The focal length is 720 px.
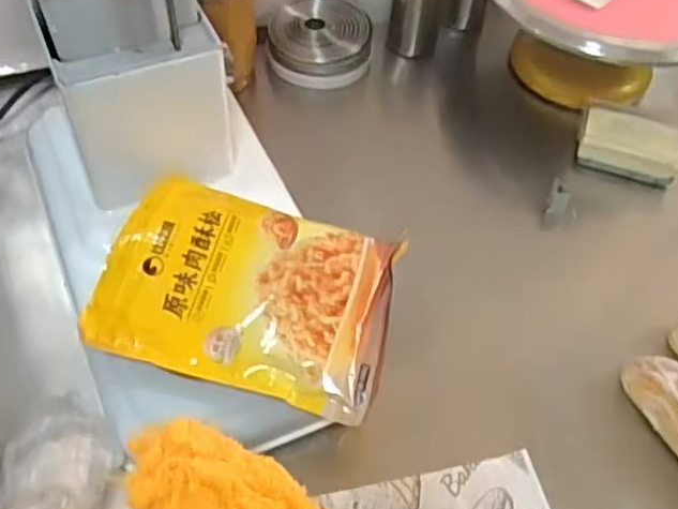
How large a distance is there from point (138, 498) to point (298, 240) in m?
0.282

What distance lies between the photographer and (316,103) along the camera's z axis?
0.924m

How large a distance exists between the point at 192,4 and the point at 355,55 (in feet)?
0.985

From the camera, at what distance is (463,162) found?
0.975 meters

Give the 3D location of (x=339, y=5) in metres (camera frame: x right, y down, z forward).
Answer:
(0.000, -0.287, 0.829)

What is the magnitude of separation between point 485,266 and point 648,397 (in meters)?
0.328

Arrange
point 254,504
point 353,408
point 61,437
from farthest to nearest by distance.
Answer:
1. point 353,408
2. point 61,437
3. point 254,504

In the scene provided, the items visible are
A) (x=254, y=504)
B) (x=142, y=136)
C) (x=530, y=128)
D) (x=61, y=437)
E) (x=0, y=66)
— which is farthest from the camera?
(x=530, y=128)

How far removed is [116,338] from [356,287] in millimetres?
187

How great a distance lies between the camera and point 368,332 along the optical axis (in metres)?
0.559

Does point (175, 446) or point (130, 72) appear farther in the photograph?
point (130, 72)

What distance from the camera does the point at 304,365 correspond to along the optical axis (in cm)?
53.4

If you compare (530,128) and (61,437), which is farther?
(530,128)

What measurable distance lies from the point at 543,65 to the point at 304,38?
0.291m

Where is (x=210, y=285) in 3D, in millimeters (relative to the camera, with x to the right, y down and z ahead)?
(-101, 24, 564)

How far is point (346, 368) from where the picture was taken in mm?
539

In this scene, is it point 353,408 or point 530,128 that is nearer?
point 353,408

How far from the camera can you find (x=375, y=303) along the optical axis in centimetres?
57.1

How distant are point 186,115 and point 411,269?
0.375 metres

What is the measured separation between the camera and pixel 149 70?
1.841 ft

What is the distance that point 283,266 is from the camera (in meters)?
0.577

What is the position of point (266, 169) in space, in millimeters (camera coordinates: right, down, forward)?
(-72, -83, 709)

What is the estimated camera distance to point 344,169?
3.148 feet
